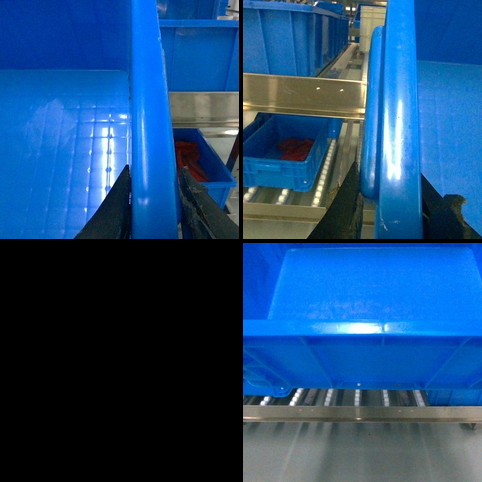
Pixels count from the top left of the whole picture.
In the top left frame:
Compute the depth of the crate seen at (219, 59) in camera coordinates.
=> 44.5 cm
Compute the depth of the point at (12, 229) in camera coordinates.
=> 21.3 cm
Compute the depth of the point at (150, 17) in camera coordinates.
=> 11.6 cm
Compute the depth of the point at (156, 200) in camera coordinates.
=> 7.0 cm
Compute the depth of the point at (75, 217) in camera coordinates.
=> 21.4 cm
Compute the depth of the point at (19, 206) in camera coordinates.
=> 22.4 cm
